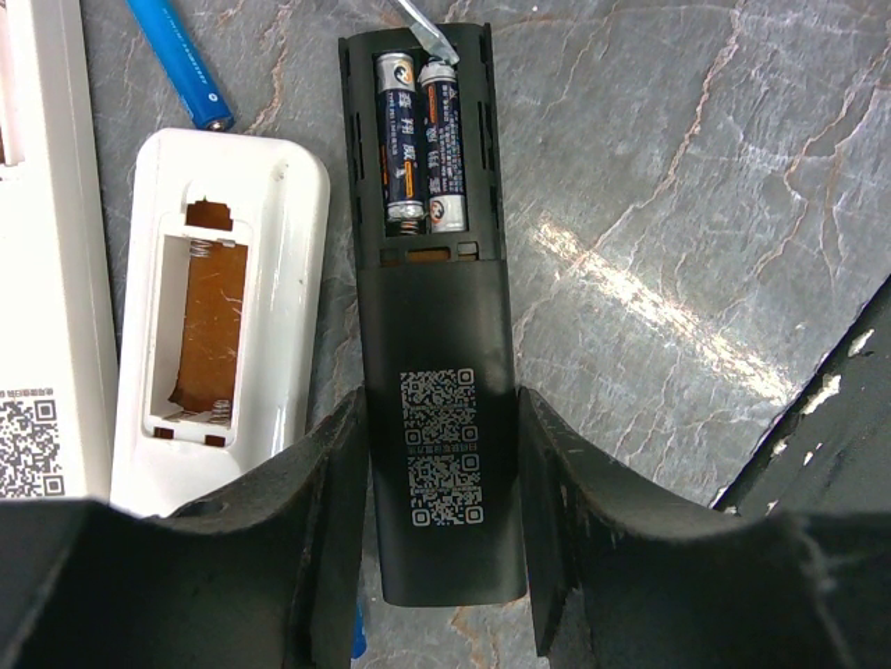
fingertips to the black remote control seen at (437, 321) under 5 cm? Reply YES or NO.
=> YES
